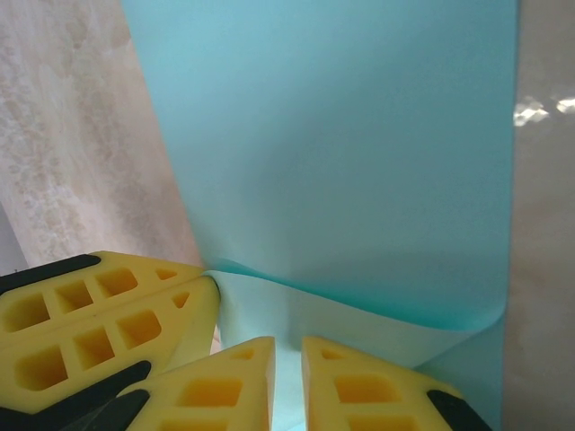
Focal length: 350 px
sensor-to-spot at pixel x=73, y=128 distance:
18 cm
camera range to the spot at pixel x=355, y=330:
8 cm
the spot at pixel x=362, y=259 range from camera:
7 cm
depth of the spot at pixel x=17, y=155:
30 cm
